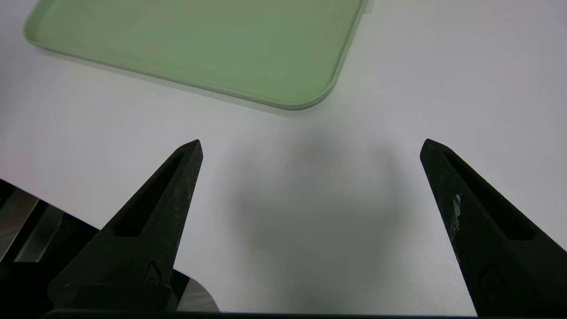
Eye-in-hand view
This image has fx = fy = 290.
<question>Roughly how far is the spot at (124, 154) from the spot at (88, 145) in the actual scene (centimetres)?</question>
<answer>4.5 cm</answer>
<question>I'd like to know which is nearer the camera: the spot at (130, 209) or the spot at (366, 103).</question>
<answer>the spot at (130, 209)</answer>
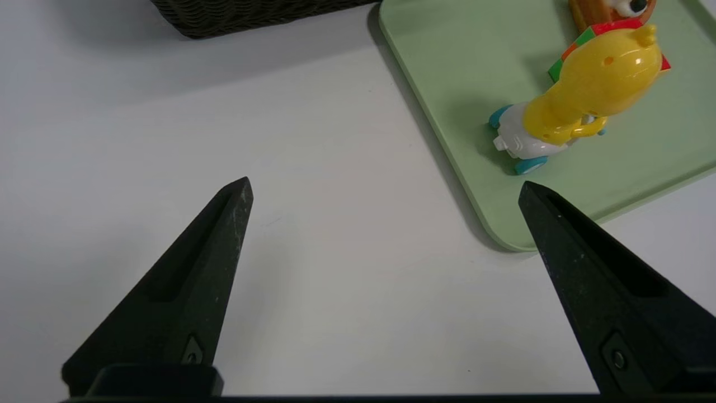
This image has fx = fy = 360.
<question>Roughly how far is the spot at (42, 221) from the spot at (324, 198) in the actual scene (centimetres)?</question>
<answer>19.2 cm</answer>
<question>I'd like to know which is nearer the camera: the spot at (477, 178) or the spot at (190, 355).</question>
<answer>the spot at (190, 355)</answer>
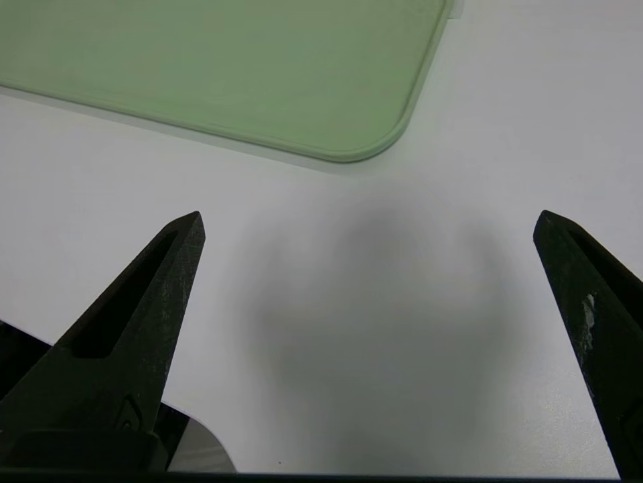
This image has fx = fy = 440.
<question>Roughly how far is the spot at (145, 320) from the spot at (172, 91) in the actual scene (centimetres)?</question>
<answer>23.2 cm</answer>
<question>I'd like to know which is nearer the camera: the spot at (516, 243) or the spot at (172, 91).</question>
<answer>the spot at (516, 243)</answer>
